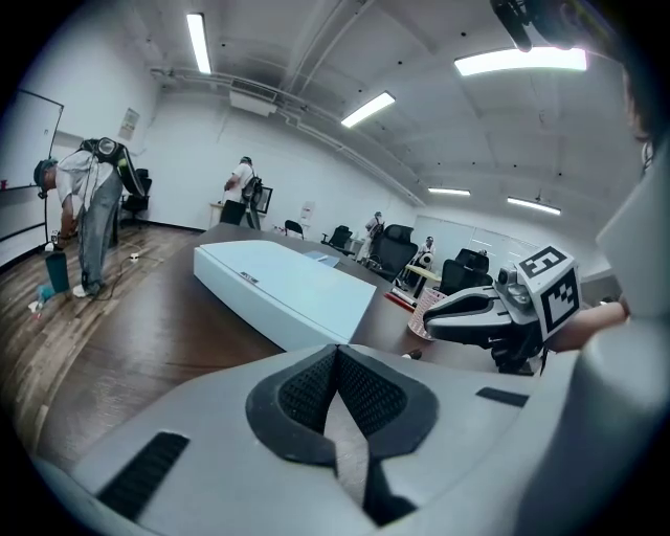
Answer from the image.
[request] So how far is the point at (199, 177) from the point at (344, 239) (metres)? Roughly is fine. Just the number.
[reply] 3.74
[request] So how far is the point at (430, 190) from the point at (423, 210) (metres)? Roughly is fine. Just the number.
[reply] 1.33
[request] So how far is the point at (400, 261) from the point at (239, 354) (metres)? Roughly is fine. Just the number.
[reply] 1.43
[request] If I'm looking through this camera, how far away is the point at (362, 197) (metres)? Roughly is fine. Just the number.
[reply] 4.35
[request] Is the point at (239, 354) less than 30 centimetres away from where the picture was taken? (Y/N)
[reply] Y
